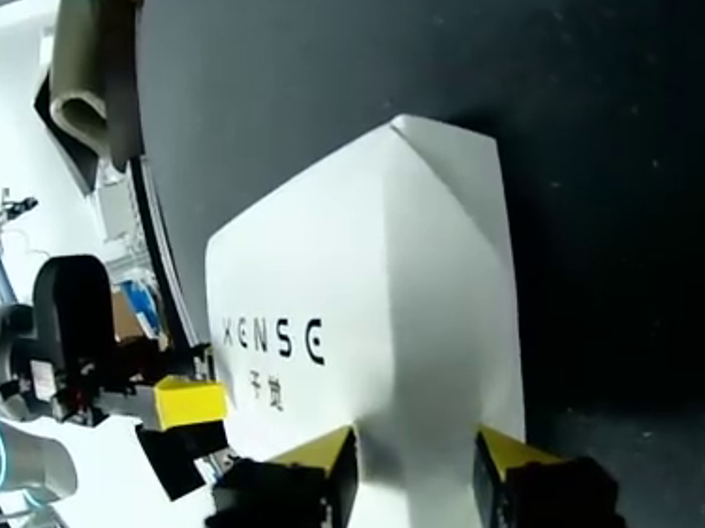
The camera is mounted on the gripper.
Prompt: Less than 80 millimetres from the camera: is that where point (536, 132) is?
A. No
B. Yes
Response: A

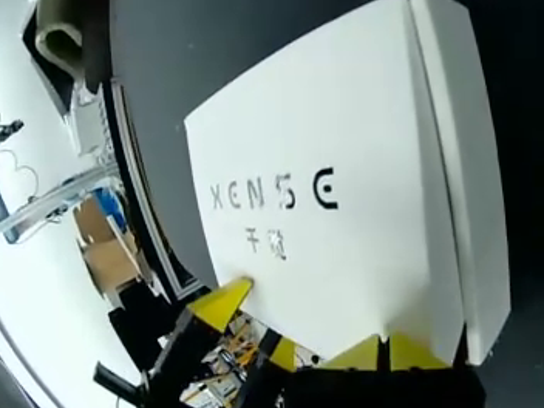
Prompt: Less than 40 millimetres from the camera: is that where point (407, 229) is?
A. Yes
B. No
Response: B

